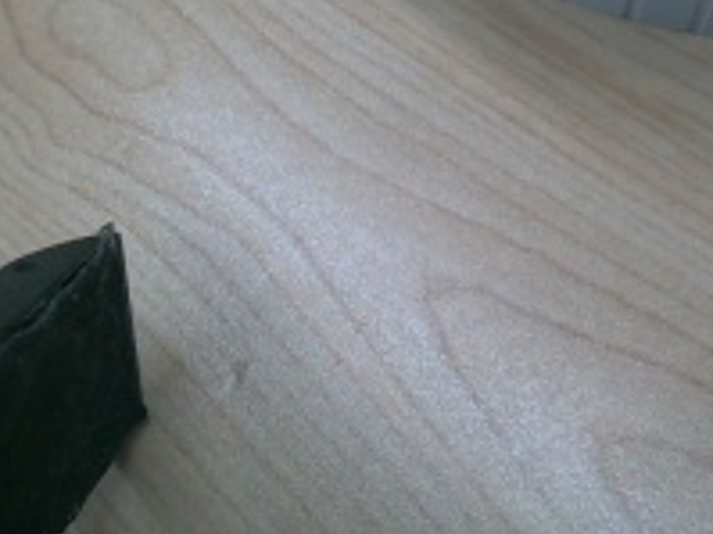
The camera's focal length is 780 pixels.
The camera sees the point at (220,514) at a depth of nine centimetres.
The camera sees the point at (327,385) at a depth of ten centimetres.
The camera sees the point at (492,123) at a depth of eleven centimetres.
